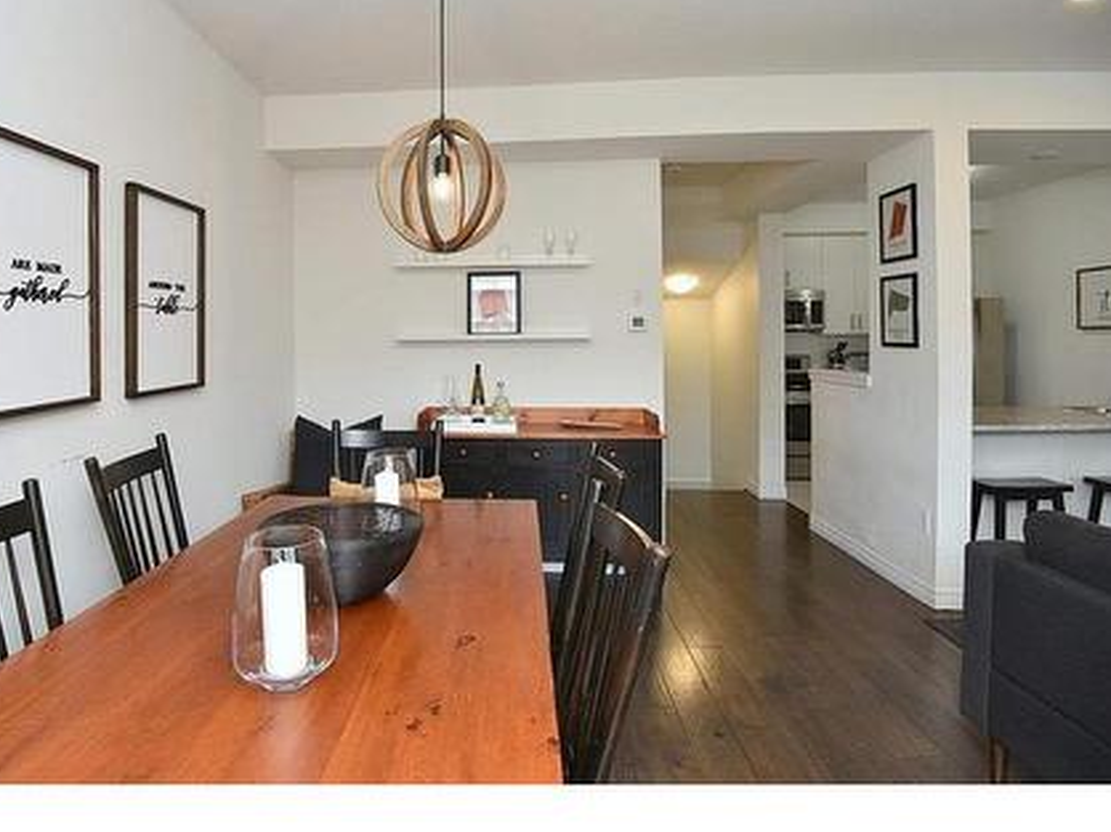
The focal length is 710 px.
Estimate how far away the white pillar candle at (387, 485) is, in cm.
193.8
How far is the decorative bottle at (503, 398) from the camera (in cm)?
404.9
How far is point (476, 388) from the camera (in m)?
4.117
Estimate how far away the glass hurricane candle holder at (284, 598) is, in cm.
111.9
